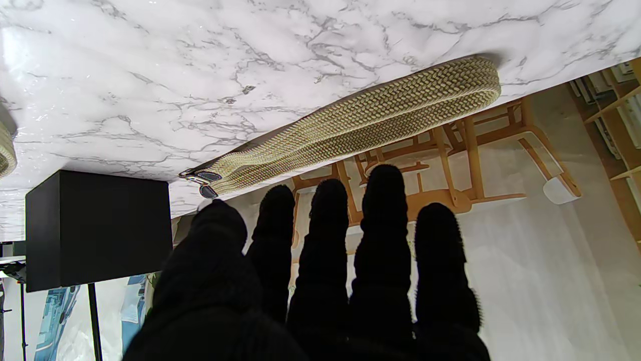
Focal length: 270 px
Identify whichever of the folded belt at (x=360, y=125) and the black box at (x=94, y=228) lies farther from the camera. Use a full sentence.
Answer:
Comparing the folded belt at (x=360, y=125) with the black box at (x=94, y=228), the object at greater depth is the black box.
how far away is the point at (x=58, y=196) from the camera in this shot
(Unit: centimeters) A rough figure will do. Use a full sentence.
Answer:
Relative to the camera, the point at (x=58, y=196) sits at a depth of 34 centimeters.
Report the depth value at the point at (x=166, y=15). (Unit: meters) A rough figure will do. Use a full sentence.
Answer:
The distance between the lens and the point at (x=166, y=15) is 0.16 meters.
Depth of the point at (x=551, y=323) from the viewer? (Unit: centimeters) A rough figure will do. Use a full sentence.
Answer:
Looking through the camera, the point at (x=551, y=323) is about 46 centimeters away.
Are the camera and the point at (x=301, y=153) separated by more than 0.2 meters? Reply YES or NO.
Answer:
YES.
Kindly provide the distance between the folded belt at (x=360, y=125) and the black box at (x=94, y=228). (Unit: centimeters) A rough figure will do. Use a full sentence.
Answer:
The distance separating the folded belt at (x=360, y=125) and the black box at (x=94, y=228) is roughly 37 centimeters.
